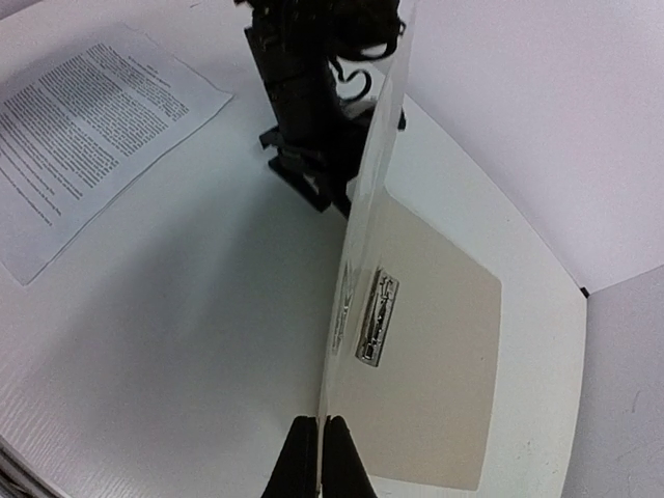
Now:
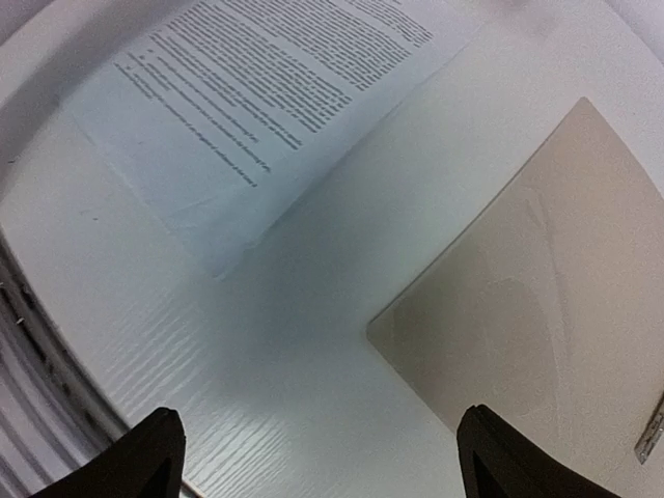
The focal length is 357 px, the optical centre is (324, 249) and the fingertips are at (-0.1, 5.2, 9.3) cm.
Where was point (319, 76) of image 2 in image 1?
[100, 146]
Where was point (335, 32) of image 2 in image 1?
[117, 112]
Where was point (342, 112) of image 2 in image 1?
[112, 172]
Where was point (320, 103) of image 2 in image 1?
[97, 166]
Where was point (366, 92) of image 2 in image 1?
[130, 157]
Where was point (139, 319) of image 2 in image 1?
out of view
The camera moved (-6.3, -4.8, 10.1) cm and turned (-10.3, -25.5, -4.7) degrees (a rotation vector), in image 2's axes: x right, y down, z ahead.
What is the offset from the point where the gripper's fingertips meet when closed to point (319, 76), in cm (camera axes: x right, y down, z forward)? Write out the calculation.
Match in image 1: (100, 146)
Lens distortion: too large to triangulate
Depth ≈ 22.9 cm
Right of the camera ≈ -0.4 cm
Down from the camera ≈ -12.0 cm
From the fingertips = (right, down, depth) - fingertips = (-0.4, -12.0, 22.9) - (-0.1, 5.2, 9.3) = (-0.3, -17.2, 13.6) cm
Between the fingers? no
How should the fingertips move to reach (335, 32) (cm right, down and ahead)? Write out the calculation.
Match in image 1: (117, 112)
Lens distortion: too large to triangulate
Depth ≈ 23.9 cm
Right of the camera ≈ 0.8 cm
Down from the camera ≈ -16.6 cm
From the fingertips = (right, down, depth) - fingertips = (0.8, -16.6, 23.9) - (-0.1, 5.2, 9.3) = (0.9, -21.8, 14.6) cm
Between the fingers? no
